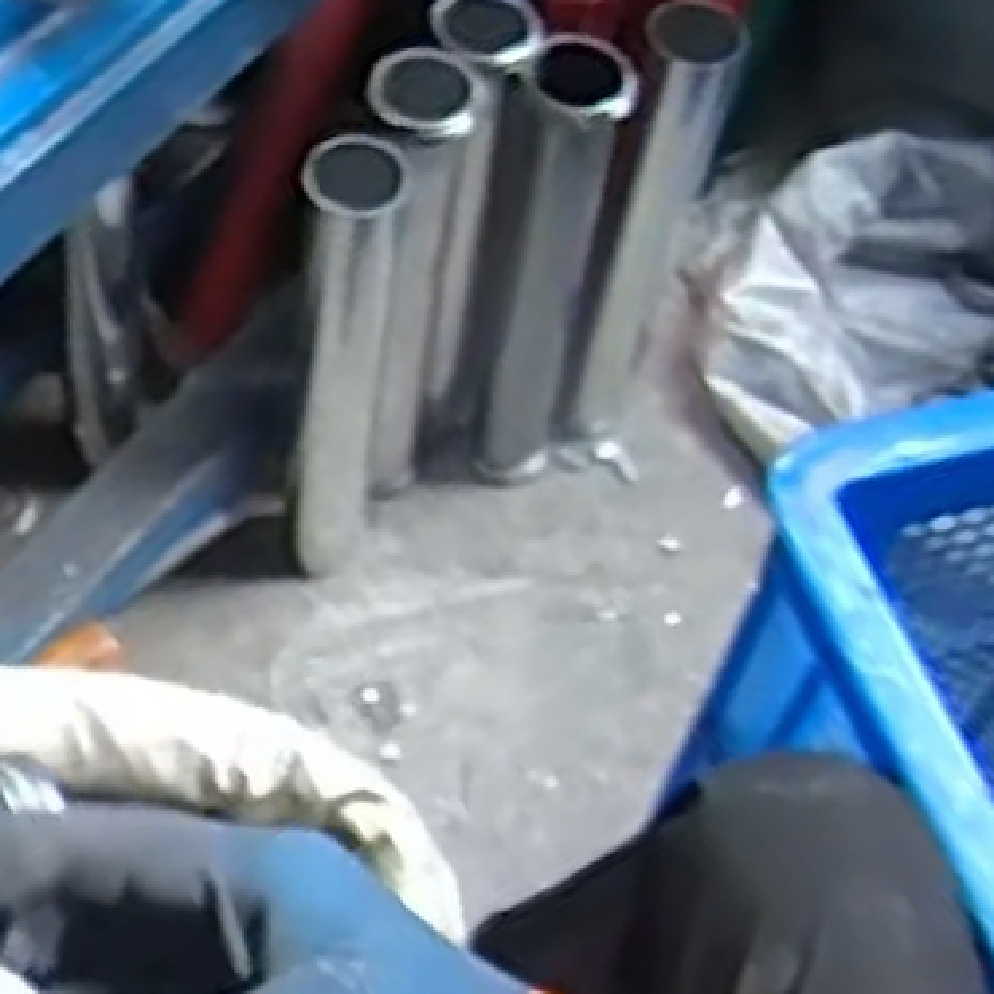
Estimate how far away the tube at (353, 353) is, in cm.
105.9
